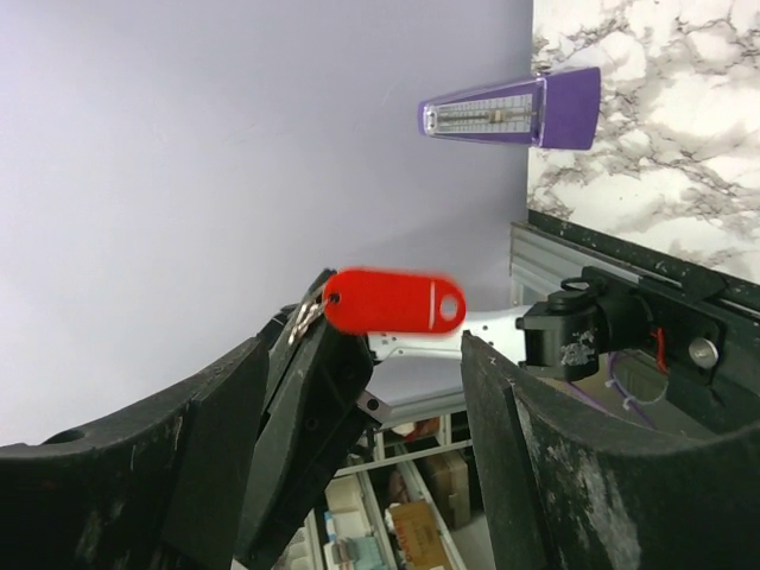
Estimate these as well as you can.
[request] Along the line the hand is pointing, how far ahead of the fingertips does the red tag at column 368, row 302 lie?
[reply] Roughly 0.8 inches.
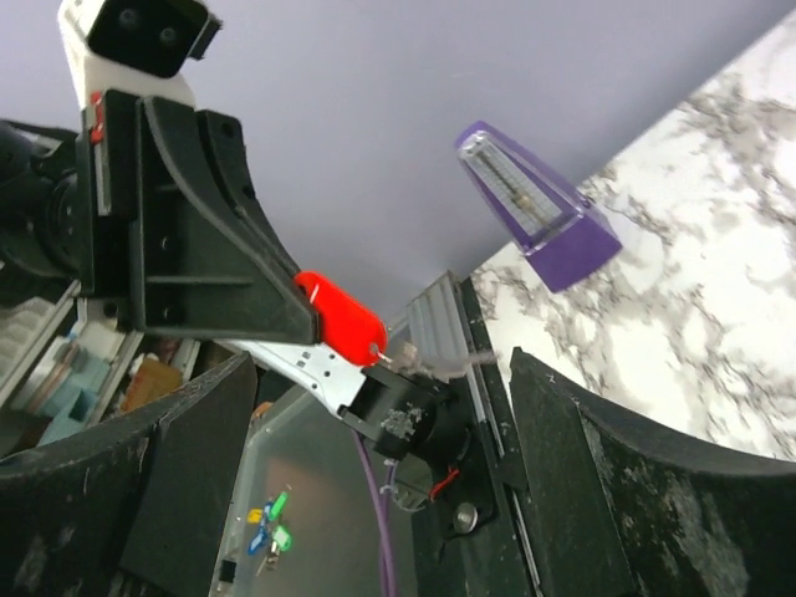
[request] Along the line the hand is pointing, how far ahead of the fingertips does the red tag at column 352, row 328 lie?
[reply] Roughly 1.1 inches.
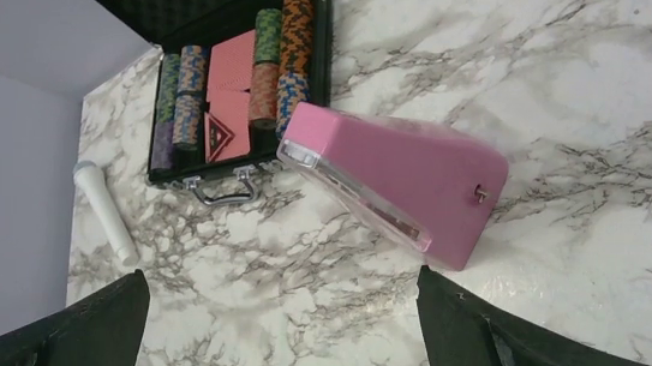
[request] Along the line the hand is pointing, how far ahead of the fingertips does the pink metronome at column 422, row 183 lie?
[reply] Roughly 5.7 inches.
